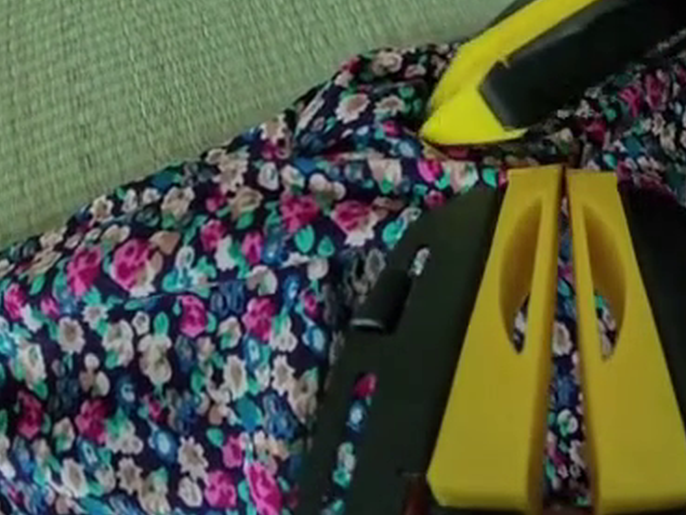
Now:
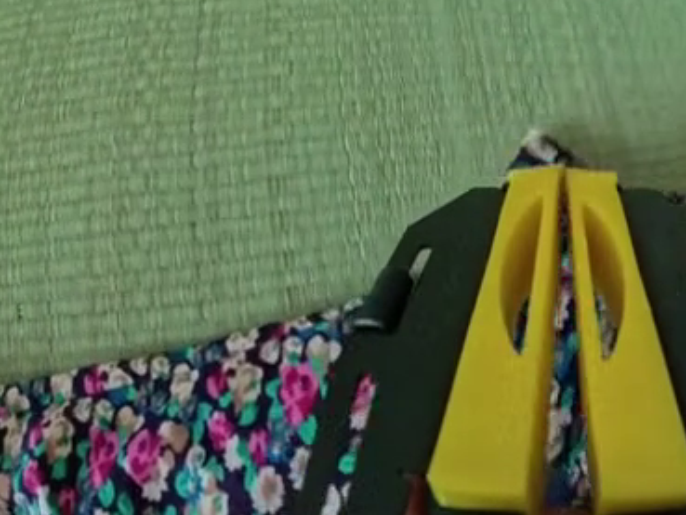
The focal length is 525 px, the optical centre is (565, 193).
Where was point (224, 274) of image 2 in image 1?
[40, 155]
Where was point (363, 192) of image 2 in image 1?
[143, 64]
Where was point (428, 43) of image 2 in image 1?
out of view
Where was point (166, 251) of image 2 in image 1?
out of view
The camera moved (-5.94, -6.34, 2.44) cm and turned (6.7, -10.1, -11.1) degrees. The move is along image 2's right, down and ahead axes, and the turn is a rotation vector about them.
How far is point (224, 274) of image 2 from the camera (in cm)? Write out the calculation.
In image 1: (40, 155)
Lens distortion: too large to triangulate
Depth by eye ≈ 16.4 cm
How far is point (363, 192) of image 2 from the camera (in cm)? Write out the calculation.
In image 1: (143, 64)
Lens distortion: too large to triangulate
Depth by eye ≈ 19.2 cm
